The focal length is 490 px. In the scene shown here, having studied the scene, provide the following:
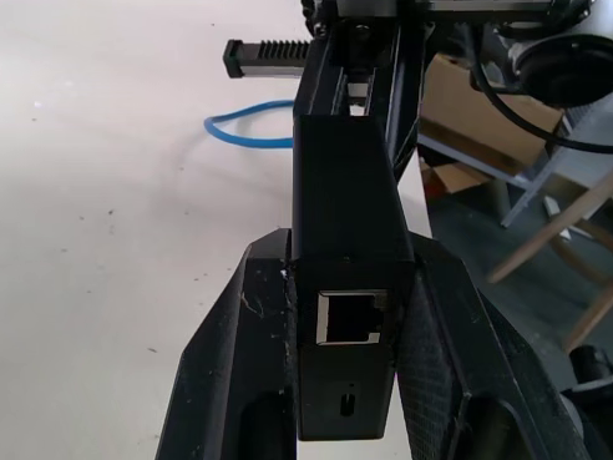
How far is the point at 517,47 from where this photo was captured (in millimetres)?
289

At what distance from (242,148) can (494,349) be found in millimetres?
301

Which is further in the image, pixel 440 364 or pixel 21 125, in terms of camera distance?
pixel 21 125

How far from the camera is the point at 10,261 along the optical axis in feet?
0.732

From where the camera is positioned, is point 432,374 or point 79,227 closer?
point 432,374

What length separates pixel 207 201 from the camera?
29.8cm

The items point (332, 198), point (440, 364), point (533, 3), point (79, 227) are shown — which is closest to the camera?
point (440, 364)

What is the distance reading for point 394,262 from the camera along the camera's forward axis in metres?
0.075

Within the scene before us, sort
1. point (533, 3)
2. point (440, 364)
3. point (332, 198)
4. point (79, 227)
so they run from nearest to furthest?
point (440, 364)
point (332, 198)
point (533, 3)
point (79, 227)

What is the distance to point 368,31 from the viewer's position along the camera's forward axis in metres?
0.149

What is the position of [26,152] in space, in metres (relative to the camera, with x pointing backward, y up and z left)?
(-0.273, 0.044, 0.160)

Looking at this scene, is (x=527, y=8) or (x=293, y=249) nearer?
(x=293, y=249)

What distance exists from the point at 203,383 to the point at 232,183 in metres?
0.261

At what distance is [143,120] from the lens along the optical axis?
331mm

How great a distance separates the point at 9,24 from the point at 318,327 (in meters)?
0.398

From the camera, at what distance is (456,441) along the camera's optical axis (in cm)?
6.4

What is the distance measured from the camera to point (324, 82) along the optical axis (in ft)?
0.457

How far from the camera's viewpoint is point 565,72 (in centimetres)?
28.5

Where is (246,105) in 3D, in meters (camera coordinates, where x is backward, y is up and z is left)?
(-0.391, 0.101, 0.049)

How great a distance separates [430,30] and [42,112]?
0.837 ft

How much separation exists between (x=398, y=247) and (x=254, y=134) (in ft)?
0.993

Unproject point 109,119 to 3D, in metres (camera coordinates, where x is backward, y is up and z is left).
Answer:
(-0.320, 0.074, 0.132)

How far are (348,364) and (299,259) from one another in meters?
0.023
